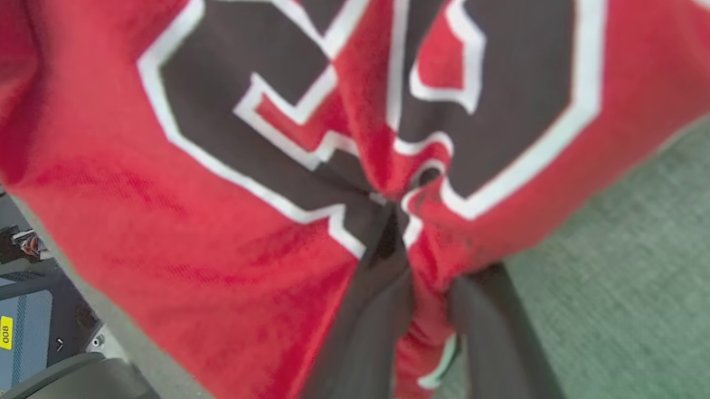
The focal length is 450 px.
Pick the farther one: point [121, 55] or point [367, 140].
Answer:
point [121, 55]
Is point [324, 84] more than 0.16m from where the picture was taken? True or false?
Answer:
false
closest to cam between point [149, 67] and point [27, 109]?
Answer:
point [149, 67]
